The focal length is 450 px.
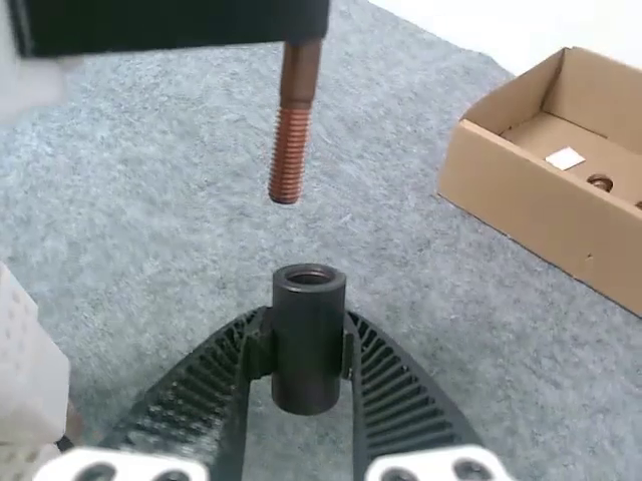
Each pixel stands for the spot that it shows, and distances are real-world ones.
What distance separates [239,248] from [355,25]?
0.366 metres

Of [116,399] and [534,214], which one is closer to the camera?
[116,399]

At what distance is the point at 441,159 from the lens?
390 millimetres

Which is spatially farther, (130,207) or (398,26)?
(398,26)

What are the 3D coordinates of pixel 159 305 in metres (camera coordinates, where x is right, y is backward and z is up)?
(-0.104, -0.276, -0.039)

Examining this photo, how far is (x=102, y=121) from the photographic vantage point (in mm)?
393

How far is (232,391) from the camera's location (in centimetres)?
9.6

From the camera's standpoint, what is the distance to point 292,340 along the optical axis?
0.121 meters

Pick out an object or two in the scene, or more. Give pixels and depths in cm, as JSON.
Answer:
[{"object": "black sleeve", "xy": [308, 336], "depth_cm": 12.0}]

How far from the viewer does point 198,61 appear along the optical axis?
469 mm

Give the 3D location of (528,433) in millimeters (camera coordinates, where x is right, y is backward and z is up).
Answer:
(105, -242, -103)

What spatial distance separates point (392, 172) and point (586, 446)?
229 mm

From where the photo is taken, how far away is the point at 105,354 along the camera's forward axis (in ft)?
0.828

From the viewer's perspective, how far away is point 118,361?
250mm

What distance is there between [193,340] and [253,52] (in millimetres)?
343

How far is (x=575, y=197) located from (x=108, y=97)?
39.4 cm

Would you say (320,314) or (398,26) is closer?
(320,314)

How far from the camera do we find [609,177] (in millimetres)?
385
